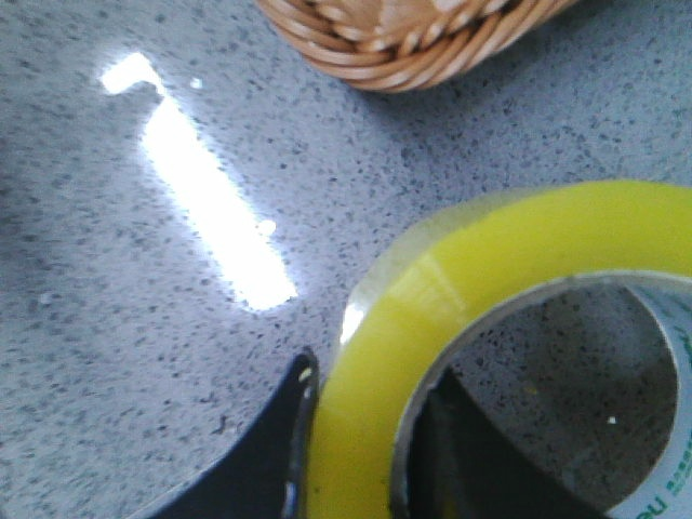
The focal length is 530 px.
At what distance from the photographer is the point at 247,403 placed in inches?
7.68

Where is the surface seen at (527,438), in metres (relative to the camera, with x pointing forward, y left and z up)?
(0.195, -0.065, -0.069)

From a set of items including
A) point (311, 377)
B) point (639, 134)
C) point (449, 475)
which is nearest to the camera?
point (449, 475)

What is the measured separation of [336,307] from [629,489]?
0.10 meters

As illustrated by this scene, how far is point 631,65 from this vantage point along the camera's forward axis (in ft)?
0.63

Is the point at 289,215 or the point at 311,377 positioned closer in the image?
the point at 311,377

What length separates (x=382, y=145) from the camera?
0.19 metres

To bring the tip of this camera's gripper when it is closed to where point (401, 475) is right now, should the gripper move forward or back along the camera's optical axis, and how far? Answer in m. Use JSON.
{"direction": "back", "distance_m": 0.026}

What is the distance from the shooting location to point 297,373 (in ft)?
0.34

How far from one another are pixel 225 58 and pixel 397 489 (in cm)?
15.9

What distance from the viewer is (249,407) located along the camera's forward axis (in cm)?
19.5

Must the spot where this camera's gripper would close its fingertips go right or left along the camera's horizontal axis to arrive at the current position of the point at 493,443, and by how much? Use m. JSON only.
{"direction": "right", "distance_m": 0.021}

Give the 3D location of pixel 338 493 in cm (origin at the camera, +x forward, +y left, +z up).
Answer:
(9.1, 0.2, -4.2)

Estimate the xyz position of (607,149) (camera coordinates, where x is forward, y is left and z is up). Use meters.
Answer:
(0.192, -0.093, 0.035)

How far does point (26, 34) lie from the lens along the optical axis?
0.19m

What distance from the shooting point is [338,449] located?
9.1cm

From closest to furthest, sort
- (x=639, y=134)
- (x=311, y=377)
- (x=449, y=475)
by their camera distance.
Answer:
(x=449, y=475) < (x=311, y=377) < (x=639, y=134)

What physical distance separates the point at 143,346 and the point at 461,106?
0.14m

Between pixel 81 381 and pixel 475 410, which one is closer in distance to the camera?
pixel 475 410

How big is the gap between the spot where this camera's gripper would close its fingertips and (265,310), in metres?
0.08

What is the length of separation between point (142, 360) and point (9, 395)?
0.166ft

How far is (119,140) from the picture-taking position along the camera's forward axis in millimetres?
194

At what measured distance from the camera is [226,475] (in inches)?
2.86

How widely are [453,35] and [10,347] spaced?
0.19 m

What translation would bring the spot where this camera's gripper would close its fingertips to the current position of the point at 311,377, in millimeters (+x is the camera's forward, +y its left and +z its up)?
(1, 9, 3)

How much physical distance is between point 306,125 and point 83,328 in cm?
11.0

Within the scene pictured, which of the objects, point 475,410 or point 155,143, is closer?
point 475,410
